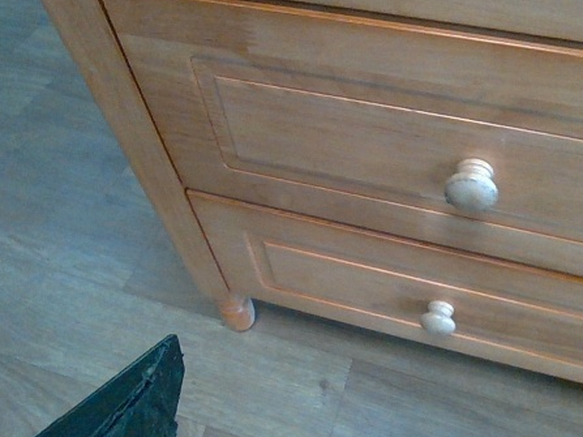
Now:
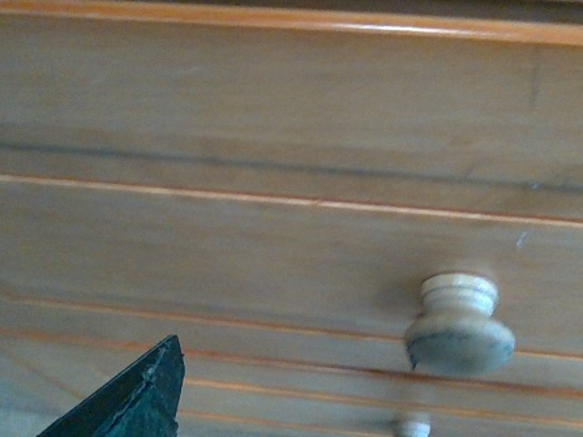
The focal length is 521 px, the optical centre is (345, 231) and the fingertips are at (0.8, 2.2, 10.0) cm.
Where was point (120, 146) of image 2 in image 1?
[336, 75]
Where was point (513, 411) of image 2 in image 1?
[508, 289]
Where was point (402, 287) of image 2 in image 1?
[448, 167]
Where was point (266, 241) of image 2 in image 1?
[389, 132]
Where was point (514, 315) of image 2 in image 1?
[501, 189]
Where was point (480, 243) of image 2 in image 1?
[485, 139]
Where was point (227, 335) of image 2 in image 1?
[344, 204]
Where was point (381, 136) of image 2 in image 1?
[445, 78]
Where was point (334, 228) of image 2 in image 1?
[418, 126]
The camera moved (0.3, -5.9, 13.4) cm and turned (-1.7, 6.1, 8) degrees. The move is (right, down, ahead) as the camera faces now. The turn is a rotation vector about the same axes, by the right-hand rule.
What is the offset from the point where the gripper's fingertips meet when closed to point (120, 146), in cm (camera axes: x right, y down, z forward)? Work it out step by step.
Match in image 1: (336, 75)
Lens distortion: small
With the camera's turn undone = (336, 75) rotated by (1.7, -6.1, -8) degrees = (257, 63)
Disparity in x = 257 - 120 = 137 px
Pixels from centre = 257 - 345 = -88 px
Depth = (focal length · move right - pixels from centre · move ahead) / disparity = (521 · 0.3 - (-88) · 13.4) / 137 = (156.3 - (-1179.2)) / 137 = 1335.5 / 137 = 9.7 cm
Right of the camera = (x - centre x) · depth / focal length = (120 - 345) · 9.7 / 521 = -4.2 cm
Down from the camera = (y - centre y) · depth / focal length = (146 - 231) · 9.7 / 521 = -1.6 cm
From the fingertips = (right, down, depth) - fingertips = (-4.2, -1.6, 9.7) - (0.8, 2.2, 10.0) = (-5.0, -3.8, -0.3) cm
Is that point where the fingertips would close? no
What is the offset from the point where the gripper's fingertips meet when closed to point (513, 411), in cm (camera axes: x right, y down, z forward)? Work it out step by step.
Match in image 1: (508, 289)
Lens distortion: small
With the camera's turn undone = (508, 289) rotated by (1.7, -6.1, -8) degrees = (454, 253)
Disparity in y = 253 - 411 = -158 px
Pixels from centre = 253 - 231 = 22 px
Depth = (focal length · move down - pixels from centre · move ahead) / disparity = (521 · (-5.9) - 22 · 13.4) / (-158) = (-3073.9 - 294.8) / (-158) = -3368.7 / (-158) = 21.3 cm
Right of the camera = (x - centre x) · depth / focal length = (513 - 345) · 21.3 / 521 = 6.9 cm
Down from the camera = (y - centre y) · depth / focal length = (411 - 231) · 21.3 / 521 = 7.4 cm
From the fingertips = (right, down, depth) - fingertips = (6.9, 7.4, 21.3) - (0.8, 2.2, 10.0) = (6.1, 5.2, 11.3) cm
Is that point where the fingertips would close? no
